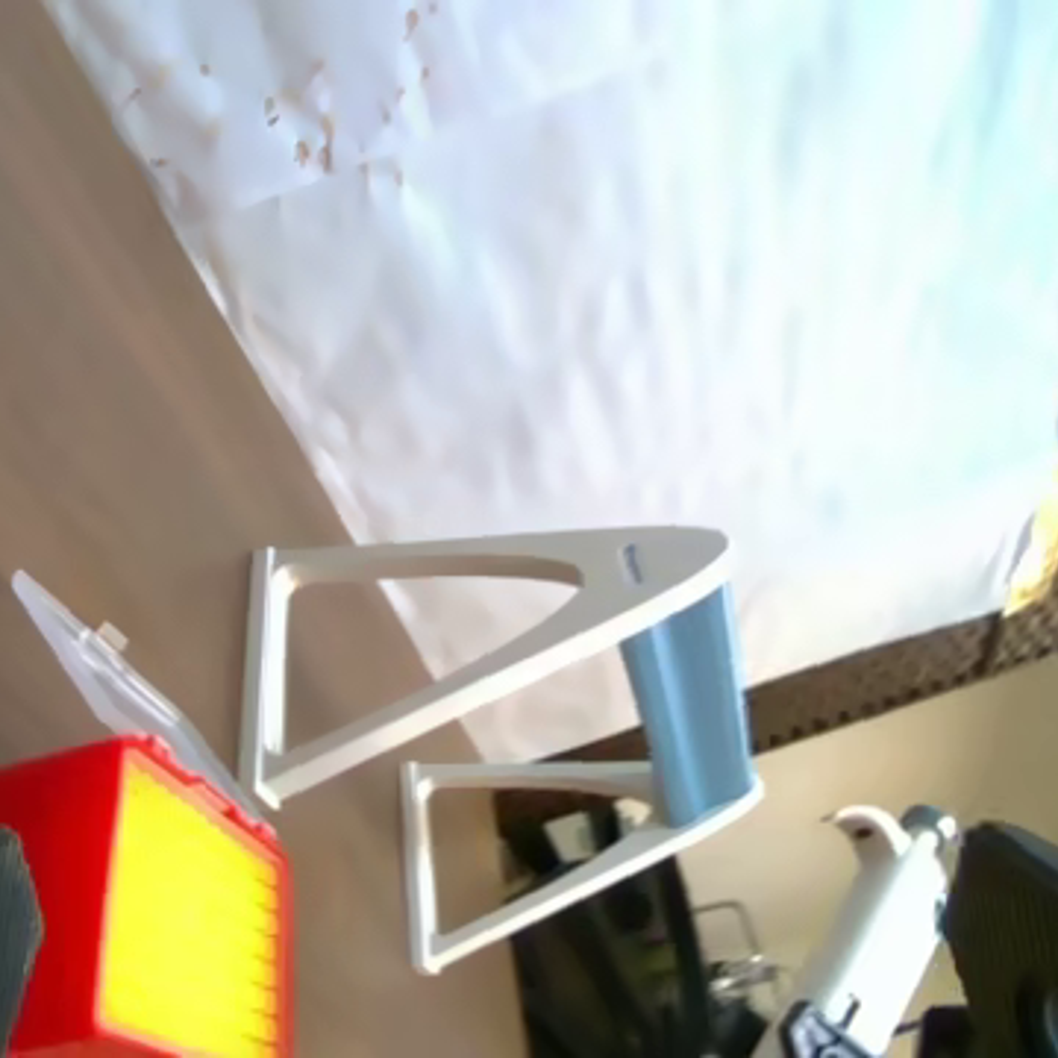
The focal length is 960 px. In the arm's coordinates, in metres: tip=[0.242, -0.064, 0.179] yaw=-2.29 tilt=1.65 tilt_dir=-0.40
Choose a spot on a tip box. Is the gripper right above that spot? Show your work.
Tip box: at (136, 912)
Going straight down, the gripper lands: left of the picture
Error right in the picture ≈ 0.065 m
Error up in the picture ≈ 0.153 m
Picture right, in the arm's axes = (cos(yaw), sin(yaw)) = (cos(-2.29), sin(-2.29)) = (-0.659, -0.752)
Picture up, in the arm's axes = (-sin(yaw), cos(yaw)) = (0.752, -0.659)
Move = error right × picture right + error up × picture up = 0.065 × (-0.659, -0.752) + 0.153 × (0.752, -0.659) = (0.072, -0.150) m
Goal = tip + move = (0.242, -0.064) + (0.072, -0.150) = (0.314, -0.214) m
Length of the move = √(0.072² + (-0.150)²) = 0.166 m
Lined up (within 0.02 m)? 0.166 ≥ 0.02, so no
